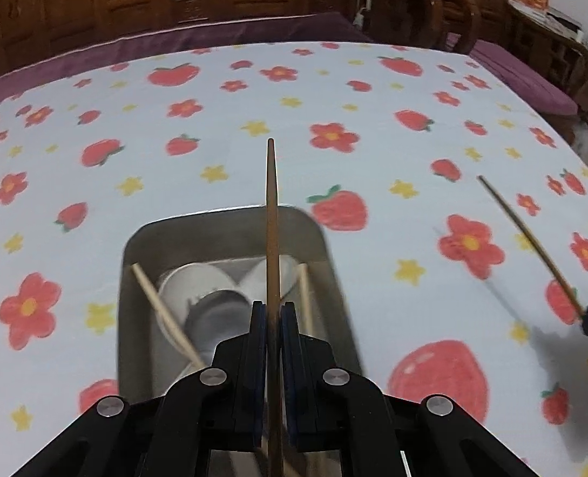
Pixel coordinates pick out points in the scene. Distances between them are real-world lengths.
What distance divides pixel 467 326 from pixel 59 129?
1.689ft

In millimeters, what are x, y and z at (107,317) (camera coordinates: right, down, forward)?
(-135, 59, 209)

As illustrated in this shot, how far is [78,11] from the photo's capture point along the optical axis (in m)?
0.78

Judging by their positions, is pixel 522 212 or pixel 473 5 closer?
pixel 522 212

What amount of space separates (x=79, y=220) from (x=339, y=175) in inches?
9.90

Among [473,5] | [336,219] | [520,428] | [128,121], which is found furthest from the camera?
[473,5]

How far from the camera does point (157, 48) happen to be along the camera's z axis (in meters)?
0.79

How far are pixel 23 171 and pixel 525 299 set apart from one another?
1.813 ft

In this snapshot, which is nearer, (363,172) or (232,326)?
(232,326)

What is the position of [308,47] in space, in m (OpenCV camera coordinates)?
(0.030, -0.342, 0.523)

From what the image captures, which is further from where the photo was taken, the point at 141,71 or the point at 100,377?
the point at 141,71

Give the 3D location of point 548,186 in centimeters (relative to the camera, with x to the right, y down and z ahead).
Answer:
(33.8, -6.5, 34.0)

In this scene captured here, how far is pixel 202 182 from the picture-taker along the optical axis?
0.30 m

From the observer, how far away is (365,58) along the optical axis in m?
0.51

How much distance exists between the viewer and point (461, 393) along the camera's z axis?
0.19 metres

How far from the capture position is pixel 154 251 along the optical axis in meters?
0.20

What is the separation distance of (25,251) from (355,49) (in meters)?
0.60

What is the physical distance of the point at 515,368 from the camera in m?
0.20

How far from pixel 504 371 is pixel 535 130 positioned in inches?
17.29

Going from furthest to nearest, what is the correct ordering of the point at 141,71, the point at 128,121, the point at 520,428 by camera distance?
the point at 141,71, the point at 128,121, the point at 520,428

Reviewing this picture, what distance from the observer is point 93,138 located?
0.34m

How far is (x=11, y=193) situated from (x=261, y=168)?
0.971 ft

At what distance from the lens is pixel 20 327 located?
19.2cm
